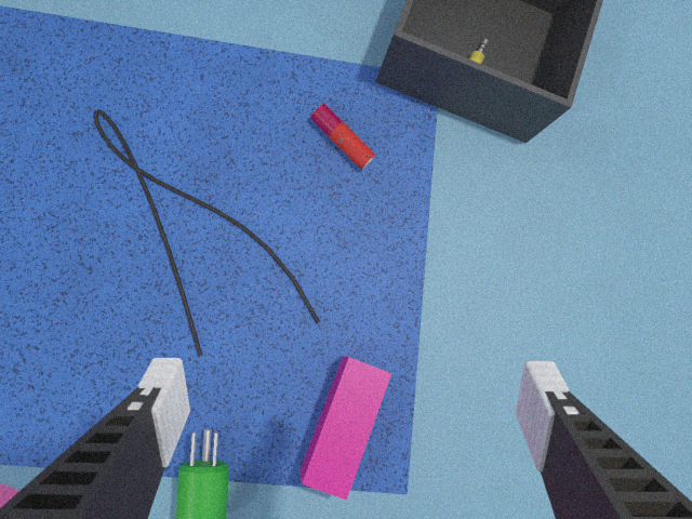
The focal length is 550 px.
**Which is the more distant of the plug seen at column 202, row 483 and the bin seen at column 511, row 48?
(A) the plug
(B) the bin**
B

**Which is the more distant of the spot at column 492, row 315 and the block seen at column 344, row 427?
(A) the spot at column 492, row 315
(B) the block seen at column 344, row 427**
A

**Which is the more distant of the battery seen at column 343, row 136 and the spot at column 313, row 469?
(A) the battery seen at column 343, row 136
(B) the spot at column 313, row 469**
A

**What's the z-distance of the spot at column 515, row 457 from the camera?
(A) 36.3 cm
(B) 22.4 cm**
A

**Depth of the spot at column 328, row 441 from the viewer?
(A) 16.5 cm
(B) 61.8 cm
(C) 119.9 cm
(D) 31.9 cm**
D

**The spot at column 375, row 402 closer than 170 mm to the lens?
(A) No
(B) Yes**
A

